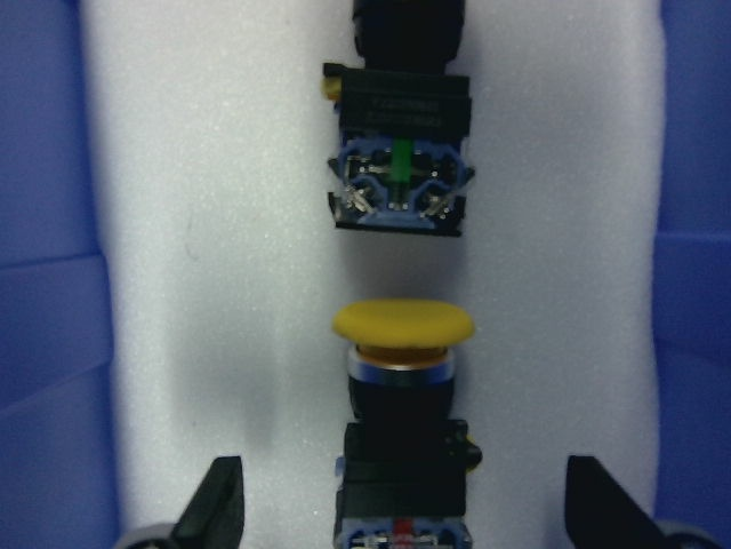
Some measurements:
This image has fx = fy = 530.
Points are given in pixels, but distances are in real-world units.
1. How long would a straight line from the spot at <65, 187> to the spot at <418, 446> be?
12.0 cm
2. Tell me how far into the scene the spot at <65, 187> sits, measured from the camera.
14.6 cm
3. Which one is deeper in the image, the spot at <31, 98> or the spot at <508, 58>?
the spot at <508, 58>
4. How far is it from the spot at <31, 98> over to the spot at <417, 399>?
12.4 cm
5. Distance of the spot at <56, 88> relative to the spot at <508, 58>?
12.8 cm
